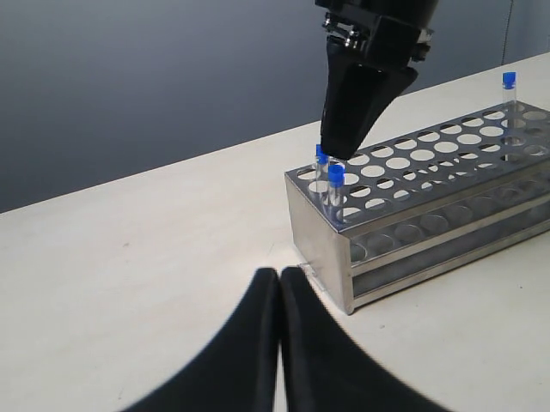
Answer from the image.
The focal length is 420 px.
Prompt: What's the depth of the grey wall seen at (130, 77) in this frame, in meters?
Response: 0.922 m.

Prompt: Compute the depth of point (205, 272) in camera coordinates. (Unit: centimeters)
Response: The camera is 43.9 cm from point (205, 272).

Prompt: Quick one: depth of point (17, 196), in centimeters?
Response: About 94.1 cm.

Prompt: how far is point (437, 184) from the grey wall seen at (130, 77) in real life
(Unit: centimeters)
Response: About 75.5 cm apart.

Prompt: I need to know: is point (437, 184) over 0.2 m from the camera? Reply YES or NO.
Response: YES

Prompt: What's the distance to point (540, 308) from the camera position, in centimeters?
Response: 33.3 cm from the camera.

